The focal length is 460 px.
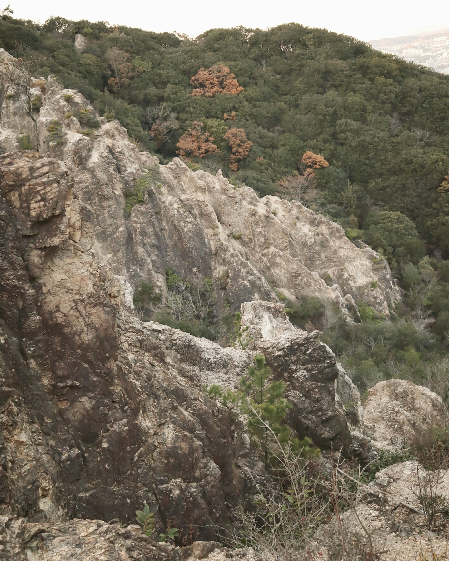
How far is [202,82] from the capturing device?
39.3 m

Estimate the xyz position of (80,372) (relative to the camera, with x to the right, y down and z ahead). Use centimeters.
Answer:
(-178, 114, 567)

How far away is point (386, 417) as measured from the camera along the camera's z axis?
12069mm

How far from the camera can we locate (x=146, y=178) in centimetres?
2201

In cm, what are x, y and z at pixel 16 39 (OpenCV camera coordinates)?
(-1363, -1576, 3021)

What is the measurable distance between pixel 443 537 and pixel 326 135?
118ft

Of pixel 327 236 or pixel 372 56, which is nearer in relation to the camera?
pixel 327 236

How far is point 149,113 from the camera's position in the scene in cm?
3529

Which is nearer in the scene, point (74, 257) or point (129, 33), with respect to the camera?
point (74, 257)

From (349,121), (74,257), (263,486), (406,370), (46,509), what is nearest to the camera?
(46,509)

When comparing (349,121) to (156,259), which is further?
(349,121)

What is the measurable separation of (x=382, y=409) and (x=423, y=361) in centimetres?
1117

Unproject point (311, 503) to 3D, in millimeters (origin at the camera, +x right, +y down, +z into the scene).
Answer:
(1158, 2977, 6103)

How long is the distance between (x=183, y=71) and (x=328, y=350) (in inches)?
1484

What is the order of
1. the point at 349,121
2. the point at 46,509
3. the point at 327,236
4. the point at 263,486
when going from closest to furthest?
the point at 46,509 → the point at 263,486 → the point at 327,236 → the point at 349,121

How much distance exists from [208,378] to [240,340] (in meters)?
2.58

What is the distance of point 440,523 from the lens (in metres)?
5.87

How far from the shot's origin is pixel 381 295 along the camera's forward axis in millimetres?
25673

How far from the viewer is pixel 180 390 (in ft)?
23.4

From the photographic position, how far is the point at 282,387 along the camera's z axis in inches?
326

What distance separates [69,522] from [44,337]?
210 cm

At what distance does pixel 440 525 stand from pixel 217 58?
43218 mm

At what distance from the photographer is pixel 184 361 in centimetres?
933
